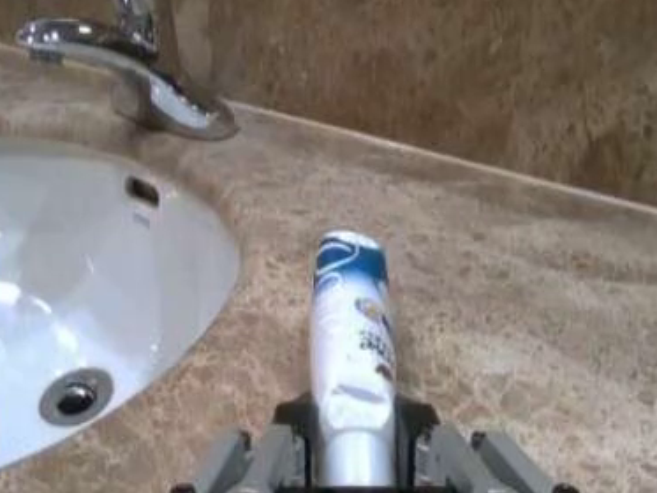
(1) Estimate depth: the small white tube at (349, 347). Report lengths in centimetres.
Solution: It's about 22.0 centimetres away.
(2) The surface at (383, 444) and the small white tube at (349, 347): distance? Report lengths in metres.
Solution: They're about 0.040 metres apart.
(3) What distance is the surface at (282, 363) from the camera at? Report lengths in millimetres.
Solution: That's 273 millimetres.
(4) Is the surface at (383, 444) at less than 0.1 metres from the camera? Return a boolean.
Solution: False
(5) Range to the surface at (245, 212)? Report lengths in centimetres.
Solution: Roughly 39.4 centimetres from the viewpoint.
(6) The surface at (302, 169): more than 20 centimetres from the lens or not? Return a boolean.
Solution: True
